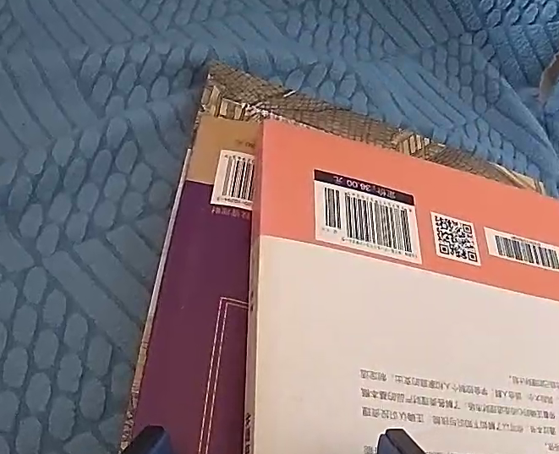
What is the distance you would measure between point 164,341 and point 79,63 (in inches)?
5.81

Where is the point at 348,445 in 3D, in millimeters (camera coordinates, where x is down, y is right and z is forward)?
(63, 20, 175)

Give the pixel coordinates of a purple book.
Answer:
[199,349]

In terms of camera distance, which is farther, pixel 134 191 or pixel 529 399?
pixel 134 191

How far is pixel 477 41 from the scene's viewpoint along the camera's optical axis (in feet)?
1.293

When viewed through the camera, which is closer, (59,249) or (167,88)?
(59,249)

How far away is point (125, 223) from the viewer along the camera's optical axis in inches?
9.35

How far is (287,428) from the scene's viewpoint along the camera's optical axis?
0.568 feet

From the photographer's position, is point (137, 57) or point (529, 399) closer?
point (529, 399)

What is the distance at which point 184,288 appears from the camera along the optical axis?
0.212 meters

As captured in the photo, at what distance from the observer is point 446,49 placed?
387mm

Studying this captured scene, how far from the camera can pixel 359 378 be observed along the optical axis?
190mm

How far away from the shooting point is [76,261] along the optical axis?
22.0 cm

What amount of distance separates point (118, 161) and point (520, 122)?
24.1 cm

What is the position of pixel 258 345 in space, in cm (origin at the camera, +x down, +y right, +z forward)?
(3.5, -0.6, 18.6)

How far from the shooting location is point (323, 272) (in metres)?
0.210

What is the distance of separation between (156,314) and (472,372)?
10.9cm

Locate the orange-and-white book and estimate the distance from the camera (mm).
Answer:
(419,366), 199 mm

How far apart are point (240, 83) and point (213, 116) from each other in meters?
0.030
